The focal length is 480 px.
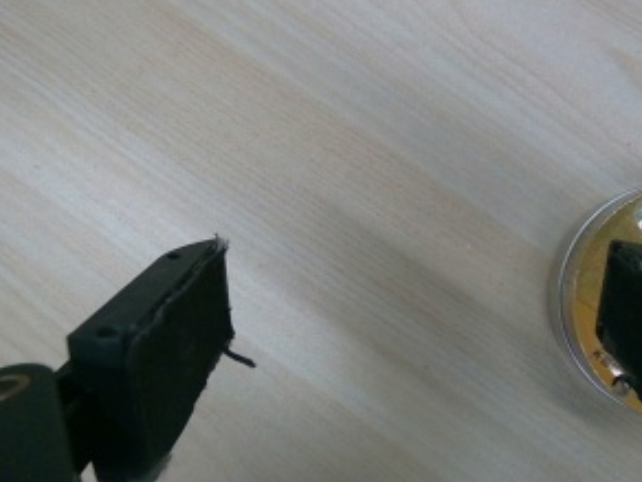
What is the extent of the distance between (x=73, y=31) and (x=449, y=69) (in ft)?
0.438

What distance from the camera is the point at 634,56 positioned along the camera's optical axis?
14.9 centimetres

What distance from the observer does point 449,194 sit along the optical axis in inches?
6.19

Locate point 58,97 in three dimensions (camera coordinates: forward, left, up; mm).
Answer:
(178, 92, 51)

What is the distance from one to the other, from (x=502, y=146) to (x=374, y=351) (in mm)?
81

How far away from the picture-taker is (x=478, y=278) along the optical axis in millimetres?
155

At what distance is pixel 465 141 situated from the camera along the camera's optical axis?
0.157 m

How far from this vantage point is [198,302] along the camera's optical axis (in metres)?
0.085

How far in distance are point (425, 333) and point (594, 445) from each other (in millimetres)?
67

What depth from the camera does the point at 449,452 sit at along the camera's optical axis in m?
0.156

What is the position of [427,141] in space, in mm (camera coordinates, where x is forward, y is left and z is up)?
(159, -36, 34)

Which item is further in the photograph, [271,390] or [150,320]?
[271,390]

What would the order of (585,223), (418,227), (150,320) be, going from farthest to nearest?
(418,227) → (585,223) → (150,320)

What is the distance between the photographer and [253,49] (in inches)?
6.62

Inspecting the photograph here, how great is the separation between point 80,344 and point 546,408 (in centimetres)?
14.2

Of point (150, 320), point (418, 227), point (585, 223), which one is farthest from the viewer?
point (418, 227)

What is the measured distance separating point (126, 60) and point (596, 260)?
0.553ft

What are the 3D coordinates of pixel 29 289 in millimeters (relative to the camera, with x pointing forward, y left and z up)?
(179, 101, -17)

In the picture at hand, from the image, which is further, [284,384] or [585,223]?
[284,384]

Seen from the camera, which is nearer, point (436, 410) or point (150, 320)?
point (150, 320)

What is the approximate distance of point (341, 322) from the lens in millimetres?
162

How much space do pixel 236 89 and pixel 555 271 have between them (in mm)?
124

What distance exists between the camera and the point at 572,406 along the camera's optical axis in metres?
0.150
